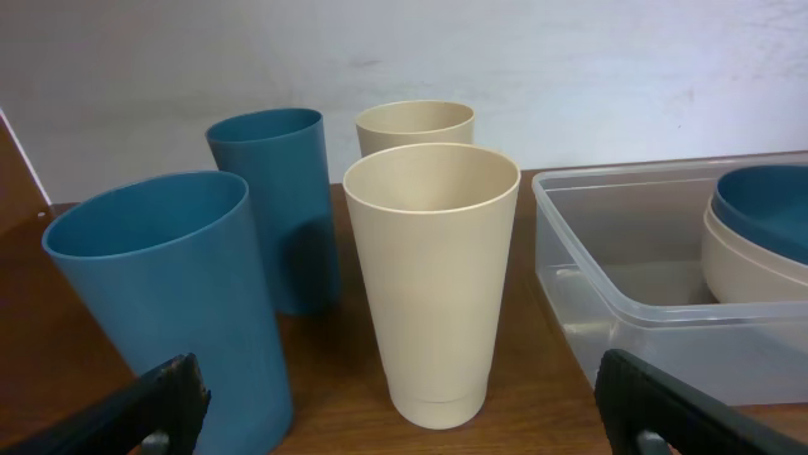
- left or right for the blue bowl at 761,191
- right
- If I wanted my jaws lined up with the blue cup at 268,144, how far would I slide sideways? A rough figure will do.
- left 9 centimetres
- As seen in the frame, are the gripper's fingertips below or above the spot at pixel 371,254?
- below
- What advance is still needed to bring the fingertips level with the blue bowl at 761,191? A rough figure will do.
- roughly 26 centimetres
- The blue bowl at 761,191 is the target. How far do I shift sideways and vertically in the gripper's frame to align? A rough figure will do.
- right 31 centimetres / down 5 centimetres
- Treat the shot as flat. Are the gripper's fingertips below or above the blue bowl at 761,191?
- below
